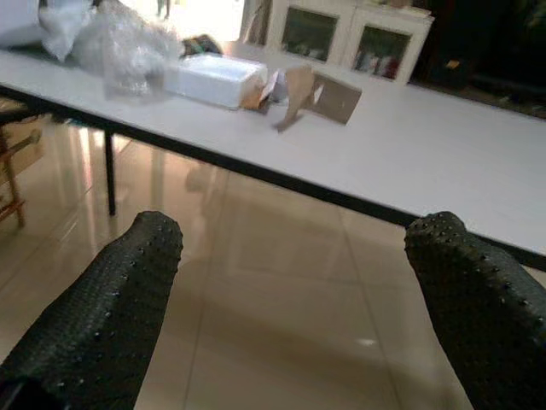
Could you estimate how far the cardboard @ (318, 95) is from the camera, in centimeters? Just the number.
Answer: 45.9
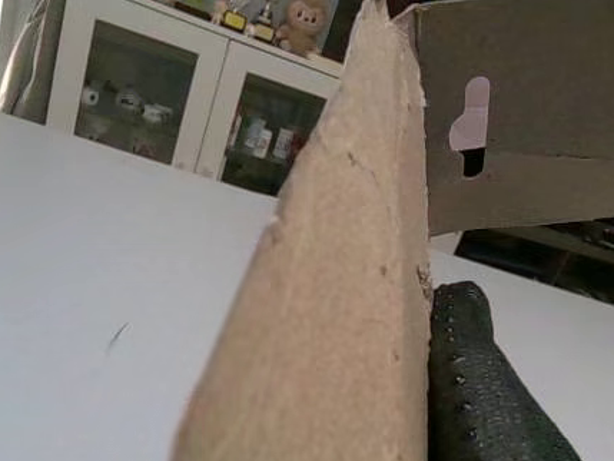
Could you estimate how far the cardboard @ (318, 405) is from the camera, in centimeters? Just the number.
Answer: 5.7
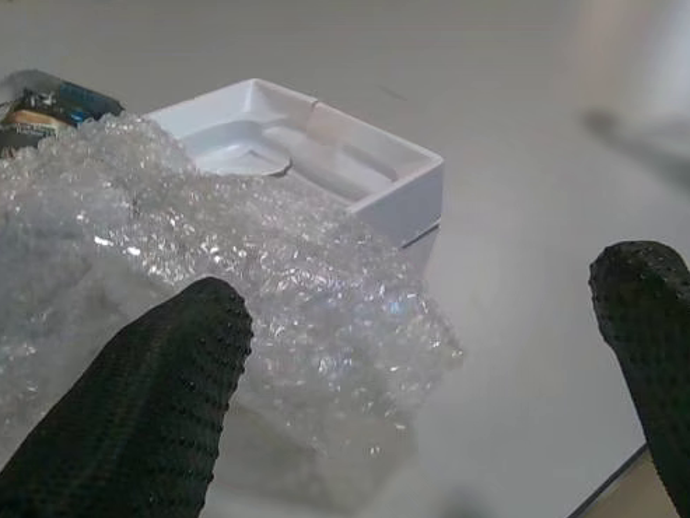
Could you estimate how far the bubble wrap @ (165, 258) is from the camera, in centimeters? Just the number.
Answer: 13.3
